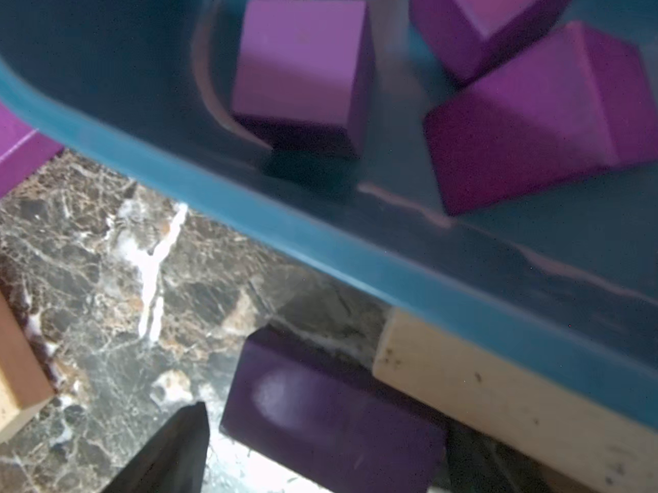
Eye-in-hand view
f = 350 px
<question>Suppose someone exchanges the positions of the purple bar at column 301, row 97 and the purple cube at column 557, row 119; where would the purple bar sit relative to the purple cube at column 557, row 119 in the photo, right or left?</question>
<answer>right</answer>
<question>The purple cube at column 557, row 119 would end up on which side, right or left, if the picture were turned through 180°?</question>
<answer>left</answer>
